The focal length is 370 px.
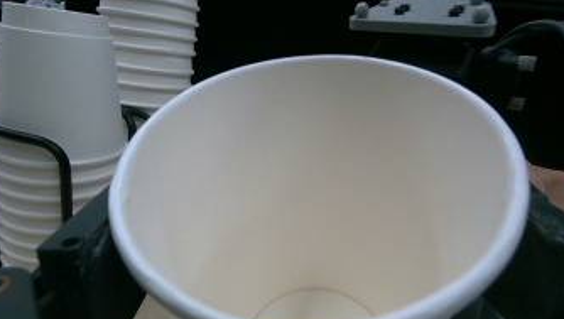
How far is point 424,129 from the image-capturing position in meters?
0.089

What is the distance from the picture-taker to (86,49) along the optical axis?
226 millimetres

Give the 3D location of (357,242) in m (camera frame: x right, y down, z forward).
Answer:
(0.026, 0.028, 0.126)

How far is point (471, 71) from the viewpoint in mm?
174

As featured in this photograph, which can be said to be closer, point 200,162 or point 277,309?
point 200,162

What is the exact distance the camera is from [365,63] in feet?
0.315

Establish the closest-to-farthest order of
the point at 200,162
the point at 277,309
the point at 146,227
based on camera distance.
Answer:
the point at 146,227
the point at 200,162
the point at 277,309

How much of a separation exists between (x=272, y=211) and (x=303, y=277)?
0.126ft

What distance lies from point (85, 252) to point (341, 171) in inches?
2.91

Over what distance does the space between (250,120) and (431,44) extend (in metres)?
0.129

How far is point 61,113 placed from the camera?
224 millimetres

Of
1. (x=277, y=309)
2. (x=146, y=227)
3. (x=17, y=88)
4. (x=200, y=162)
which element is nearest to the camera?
(x=146, y=227)

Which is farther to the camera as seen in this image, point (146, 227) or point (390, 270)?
point (390, 270)

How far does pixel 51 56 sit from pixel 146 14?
97 mm

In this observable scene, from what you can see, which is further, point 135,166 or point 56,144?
point 56,144

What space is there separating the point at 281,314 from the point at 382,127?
88 millimetres

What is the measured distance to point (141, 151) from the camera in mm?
81

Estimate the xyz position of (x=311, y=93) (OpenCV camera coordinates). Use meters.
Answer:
(0.008, -0.019, 0.104)

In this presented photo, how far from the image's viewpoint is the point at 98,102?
0.239m

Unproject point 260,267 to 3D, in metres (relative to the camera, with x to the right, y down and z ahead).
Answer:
(-0.008, 0.041, 0.138)

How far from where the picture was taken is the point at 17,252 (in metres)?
0.245

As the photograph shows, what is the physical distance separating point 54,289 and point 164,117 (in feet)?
0.140

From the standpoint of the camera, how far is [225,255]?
120 millimetres
